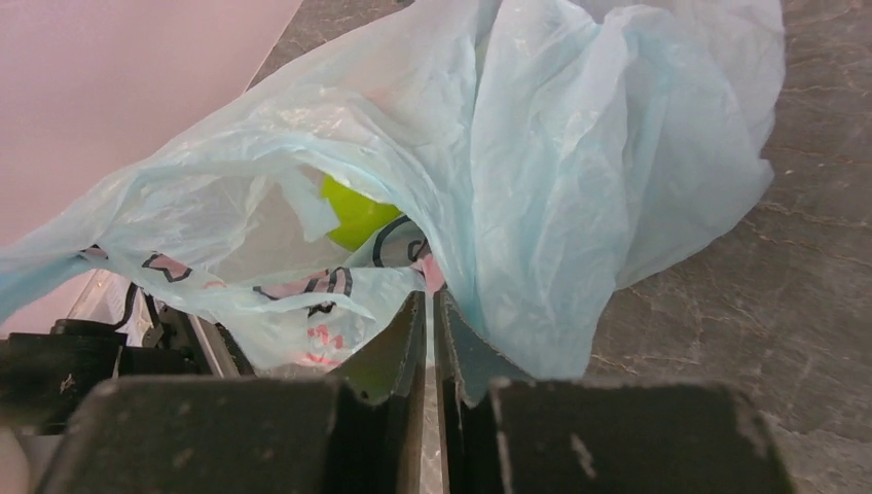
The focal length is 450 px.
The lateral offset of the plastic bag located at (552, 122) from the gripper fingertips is 0.038 metres right.
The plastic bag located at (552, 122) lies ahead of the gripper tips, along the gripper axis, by 0.037 metres.
